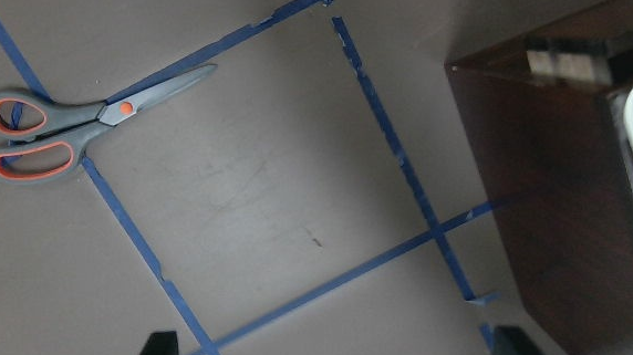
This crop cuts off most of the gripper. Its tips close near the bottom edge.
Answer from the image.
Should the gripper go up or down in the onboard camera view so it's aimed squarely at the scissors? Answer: up
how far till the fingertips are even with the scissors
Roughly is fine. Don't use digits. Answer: twenty-three centimetres
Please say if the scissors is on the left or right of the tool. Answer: left
